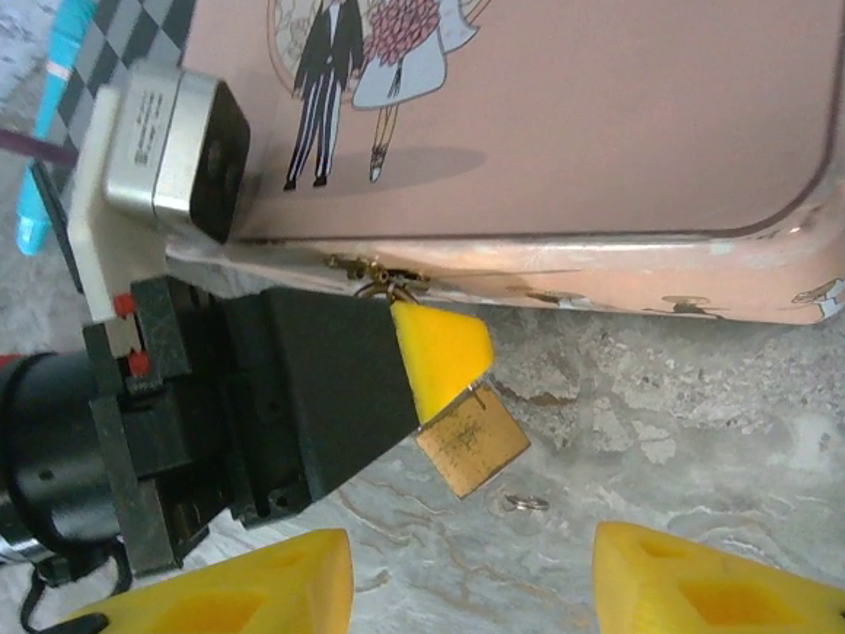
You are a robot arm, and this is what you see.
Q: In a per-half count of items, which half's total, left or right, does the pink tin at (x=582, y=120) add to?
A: right
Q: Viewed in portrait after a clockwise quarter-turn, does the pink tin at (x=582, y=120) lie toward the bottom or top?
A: bottom
